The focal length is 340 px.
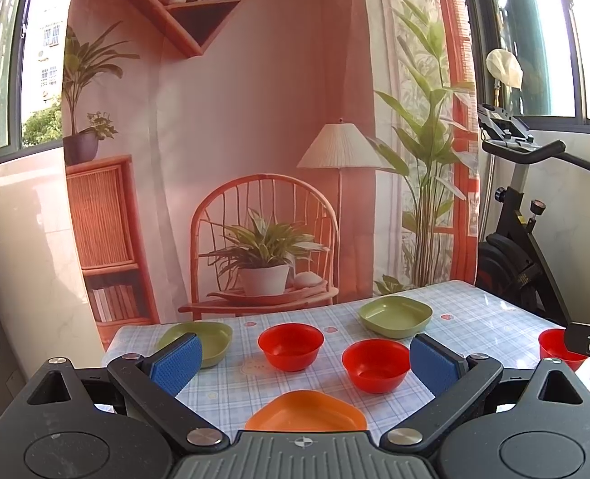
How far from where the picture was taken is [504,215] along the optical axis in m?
1.001

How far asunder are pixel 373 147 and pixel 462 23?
56.6 centimetres

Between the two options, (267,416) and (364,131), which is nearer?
(267,416)

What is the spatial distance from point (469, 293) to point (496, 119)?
621 mm

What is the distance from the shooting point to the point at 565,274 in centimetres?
98.7

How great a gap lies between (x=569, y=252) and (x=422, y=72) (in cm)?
87.5

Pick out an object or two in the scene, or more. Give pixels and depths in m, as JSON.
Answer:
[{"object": "orange plate", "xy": [307, 413], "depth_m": 0.444}, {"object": "green plate", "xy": [395, 316], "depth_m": 0.718}]

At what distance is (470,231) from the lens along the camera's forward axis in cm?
100.7

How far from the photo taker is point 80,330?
1.127 metres

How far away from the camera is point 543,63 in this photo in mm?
1082

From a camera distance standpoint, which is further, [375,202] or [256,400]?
[375,202]

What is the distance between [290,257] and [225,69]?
532 millimetres

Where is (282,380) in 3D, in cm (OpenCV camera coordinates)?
(-2.2, 24.2, 54.0)

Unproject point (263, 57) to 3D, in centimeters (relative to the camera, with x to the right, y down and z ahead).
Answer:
(-8.3, -46.4, 76.4)

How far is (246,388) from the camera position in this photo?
524 mm

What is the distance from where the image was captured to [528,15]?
3.479 ft

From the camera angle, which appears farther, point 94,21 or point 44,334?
point 44,334

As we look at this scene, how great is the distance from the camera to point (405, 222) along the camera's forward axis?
96.8 centimetres
